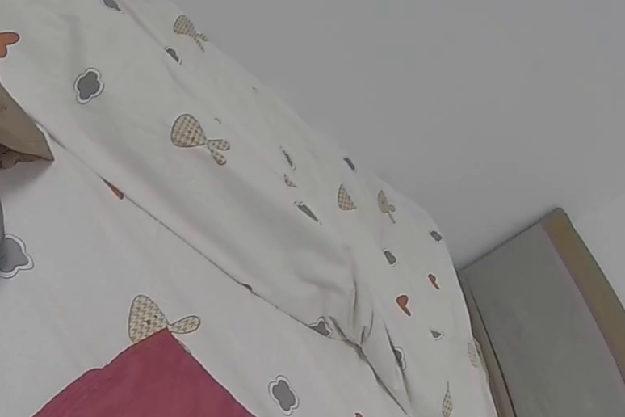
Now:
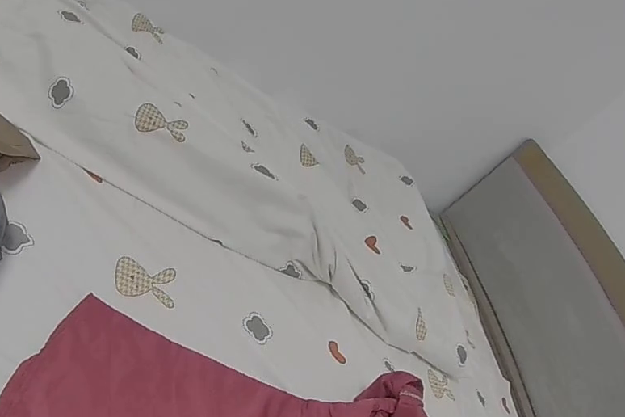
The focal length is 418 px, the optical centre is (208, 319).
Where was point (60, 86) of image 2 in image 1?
[88, 78]
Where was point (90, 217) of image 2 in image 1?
[105, 241]
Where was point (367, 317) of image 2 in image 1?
[393, 386]
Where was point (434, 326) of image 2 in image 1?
[459, 402]
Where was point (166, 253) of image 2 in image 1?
[190, 295]
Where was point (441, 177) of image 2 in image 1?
[464, 233]
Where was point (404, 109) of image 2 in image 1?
[442, 160]
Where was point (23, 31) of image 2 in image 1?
[54, 10]
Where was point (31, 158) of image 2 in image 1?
[42, 158]
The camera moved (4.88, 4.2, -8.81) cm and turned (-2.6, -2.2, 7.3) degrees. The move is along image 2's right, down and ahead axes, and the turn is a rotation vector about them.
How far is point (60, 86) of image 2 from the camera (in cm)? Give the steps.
Same point in image 1: (88, 78)
Lens distortion: too large to triangulate
Depth by eye ≈ 56.1 cm
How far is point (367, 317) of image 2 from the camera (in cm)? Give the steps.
Same point in image 1: (393, 386)
Lens distortion: too large to triangulate
Depth by eye ≈ 70.2 cm
